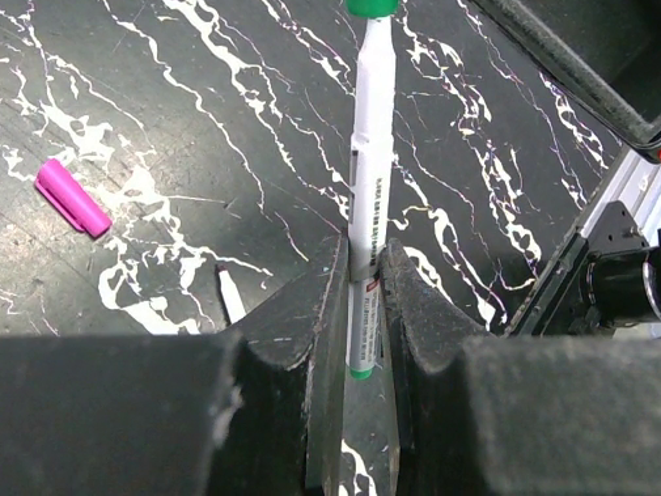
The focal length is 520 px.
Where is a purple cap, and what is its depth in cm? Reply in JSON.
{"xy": [55, 182], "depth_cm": 24.2}
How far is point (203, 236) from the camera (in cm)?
28.4
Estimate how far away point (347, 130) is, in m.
0.36
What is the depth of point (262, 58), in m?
0.33
